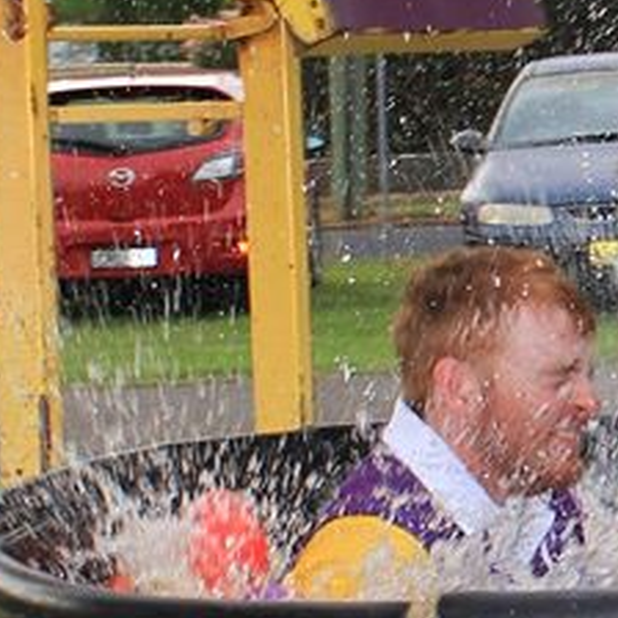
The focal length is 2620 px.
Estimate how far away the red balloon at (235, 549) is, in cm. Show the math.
Edges: (230, 490), (230, 596)
Actual size ~ 11.4 cm
Size in pixels = 596 - 490 = 106 px
Depth = focal length * actual size / size in pixels = 2620 * 11.4 / 106 = 281.8 cm
